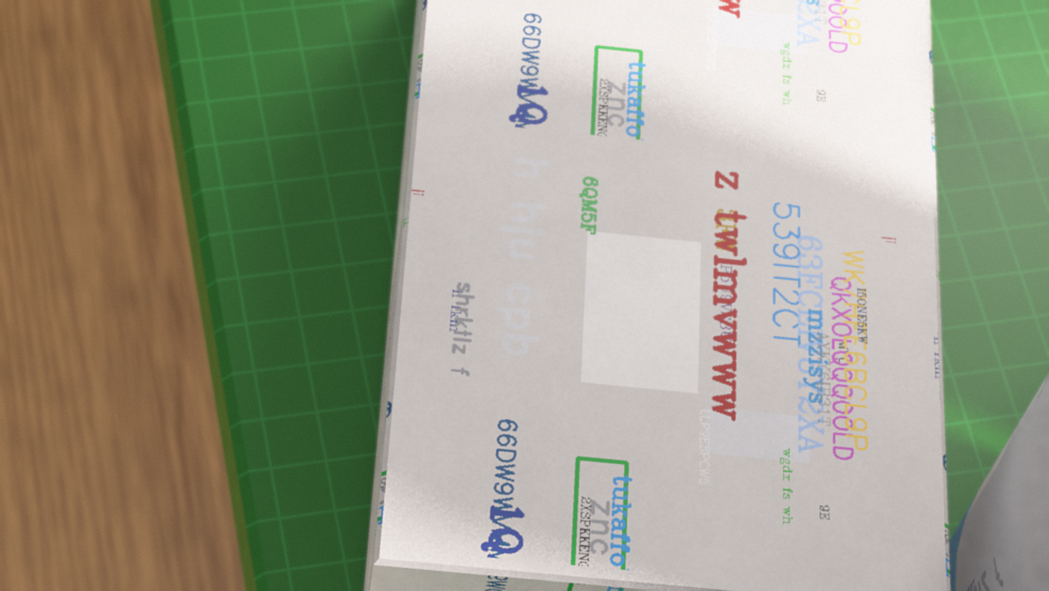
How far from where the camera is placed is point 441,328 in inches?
16.33

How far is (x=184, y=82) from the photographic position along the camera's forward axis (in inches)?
20.25

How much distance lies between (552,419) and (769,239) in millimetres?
51

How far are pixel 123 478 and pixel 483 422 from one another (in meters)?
1.104

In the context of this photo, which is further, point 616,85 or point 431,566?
point 616,85

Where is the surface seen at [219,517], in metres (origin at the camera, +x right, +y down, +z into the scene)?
(-0.176, 0.128, 1.479)

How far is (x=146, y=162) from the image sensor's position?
1.593 m

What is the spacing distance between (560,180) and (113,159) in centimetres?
119.1

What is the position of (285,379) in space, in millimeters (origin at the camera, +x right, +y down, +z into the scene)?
(-45, 16, 483)

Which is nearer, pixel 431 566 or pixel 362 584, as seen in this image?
pixel 431 566

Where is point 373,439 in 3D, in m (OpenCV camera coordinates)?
(-0.028, 0.027, 0.479)

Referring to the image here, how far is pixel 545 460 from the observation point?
405mm

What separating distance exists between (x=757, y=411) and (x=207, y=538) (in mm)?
1087

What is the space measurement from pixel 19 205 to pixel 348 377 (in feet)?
3.674

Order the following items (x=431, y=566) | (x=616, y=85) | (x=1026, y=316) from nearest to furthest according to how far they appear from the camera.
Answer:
1. (x=431, y=566)
2. (x=616, y=85)
3. (x=1026, y=316)

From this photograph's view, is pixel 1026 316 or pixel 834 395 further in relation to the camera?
pixel 1026 316

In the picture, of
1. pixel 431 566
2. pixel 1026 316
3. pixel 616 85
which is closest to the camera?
pixel 431 566

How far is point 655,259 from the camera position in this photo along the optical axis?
0.426 meters

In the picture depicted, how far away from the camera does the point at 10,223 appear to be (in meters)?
1.561

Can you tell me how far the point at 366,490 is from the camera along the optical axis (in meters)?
0.474

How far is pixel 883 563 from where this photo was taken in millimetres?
402

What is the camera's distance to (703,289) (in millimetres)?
424

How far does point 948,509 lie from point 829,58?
0.304 feet
